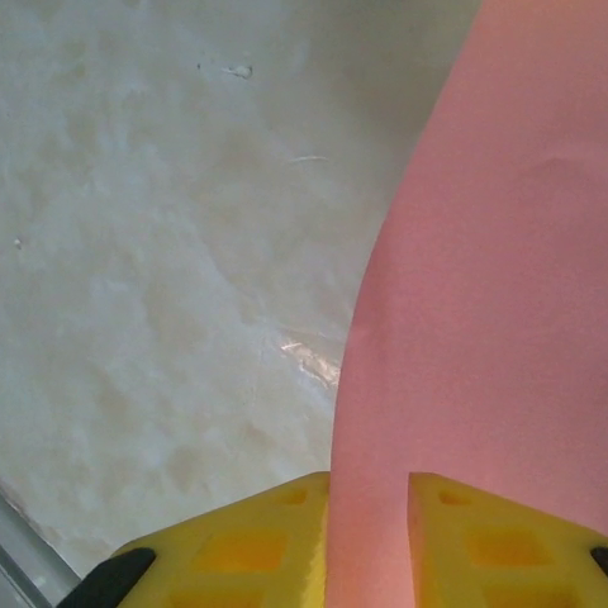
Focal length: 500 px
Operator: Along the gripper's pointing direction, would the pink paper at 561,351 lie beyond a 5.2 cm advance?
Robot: No.
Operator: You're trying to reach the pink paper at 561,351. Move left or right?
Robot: Right.
